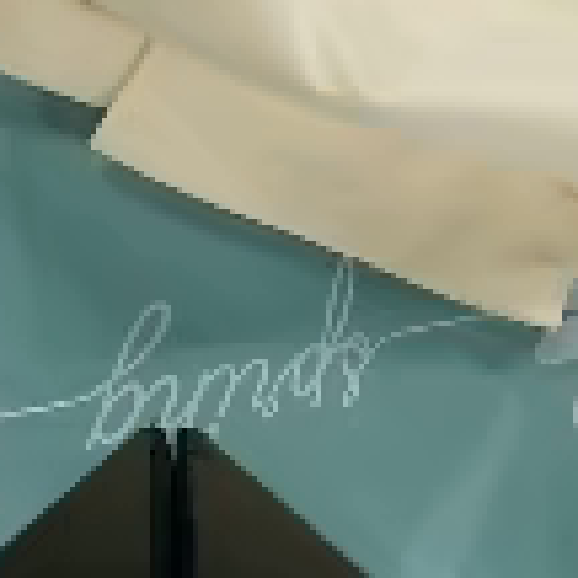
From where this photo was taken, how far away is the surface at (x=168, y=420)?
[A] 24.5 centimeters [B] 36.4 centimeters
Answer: [B]
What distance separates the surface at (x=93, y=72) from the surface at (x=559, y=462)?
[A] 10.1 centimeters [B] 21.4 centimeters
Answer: [B]
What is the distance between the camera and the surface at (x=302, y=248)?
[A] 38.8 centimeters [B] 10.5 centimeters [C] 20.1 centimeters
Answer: [A]
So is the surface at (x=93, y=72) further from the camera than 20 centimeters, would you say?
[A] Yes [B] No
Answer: [A]
